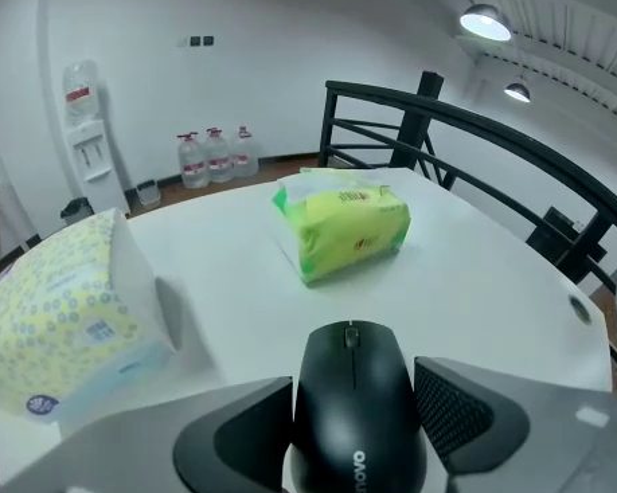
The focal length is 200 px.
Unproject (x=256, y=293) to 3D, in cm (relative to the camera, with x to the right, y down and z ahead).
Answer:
(-4.6, 4.0, 17.4)

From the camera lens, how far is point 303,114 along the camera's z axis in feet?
7.444

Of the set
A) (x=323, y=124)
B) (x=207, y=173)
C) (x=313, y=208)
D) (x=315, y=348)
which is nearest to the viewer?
(x=315, y=348)

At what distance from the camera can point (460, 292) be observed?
0.183m

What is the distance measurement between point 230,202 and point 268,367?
236mm

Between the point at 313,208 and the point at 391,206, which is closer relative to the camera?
the point at 313,208

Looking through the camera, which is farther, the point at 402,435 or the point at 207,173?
the point at 207,173

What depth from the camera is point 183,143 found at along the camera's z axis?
1695 millimetres

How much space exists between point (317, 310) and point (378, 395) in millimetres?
88

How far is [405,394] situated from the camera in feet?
0.274

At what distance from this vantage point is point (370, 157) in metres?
2.855

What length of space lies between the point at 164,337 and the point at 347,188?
0.659 feet

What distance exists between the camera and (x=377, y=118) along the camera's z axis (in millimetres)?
2656

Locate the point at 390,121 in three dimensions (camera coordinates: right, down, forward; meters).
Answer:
(1.200, -1.994, 2.772)

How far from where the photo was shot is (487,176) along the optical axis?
10.336ft

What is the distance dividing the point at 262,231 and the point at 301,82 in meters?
2.554

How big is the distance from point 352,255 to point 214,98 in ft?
7.558

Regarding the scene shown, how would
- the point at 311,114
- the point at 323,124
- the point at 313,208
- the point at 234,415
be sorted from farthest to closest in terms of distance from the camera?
the point at 311,114
the point at 323,124
the point at 313,208
the point at 234,415

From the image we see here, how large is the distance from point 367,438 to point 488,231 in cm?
41.8

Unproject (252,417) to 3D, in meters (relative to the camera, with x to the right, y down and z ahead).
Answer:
(-0.026, 0.068, 0.066)

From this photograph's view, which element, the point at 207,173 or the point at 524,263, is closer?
the point at 524,263

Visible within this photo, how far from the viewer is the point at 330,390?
0.088m

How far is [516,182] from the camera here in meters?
2.643
